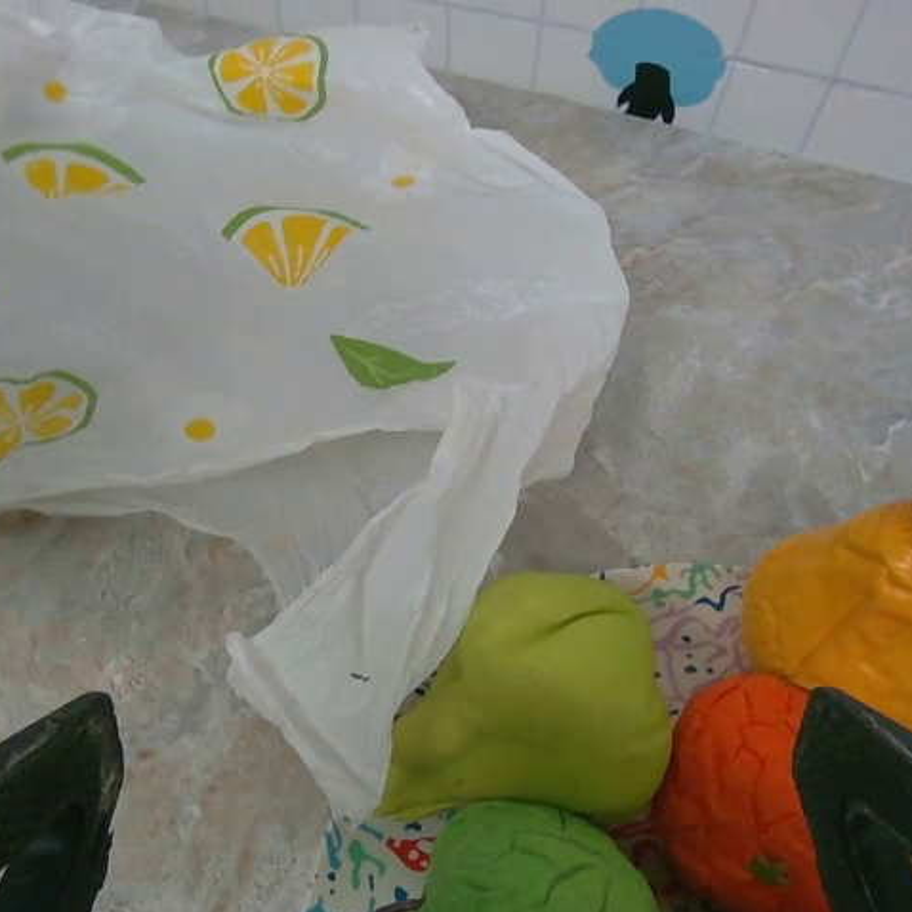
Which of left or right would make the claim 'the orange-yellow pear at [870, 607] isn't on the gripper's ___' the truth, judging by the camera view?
left
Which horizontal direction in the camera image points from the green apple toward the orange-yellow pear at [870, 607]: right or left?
right
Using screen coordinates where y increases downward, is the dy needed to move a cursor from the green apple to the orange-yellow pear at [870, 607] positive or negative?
negative
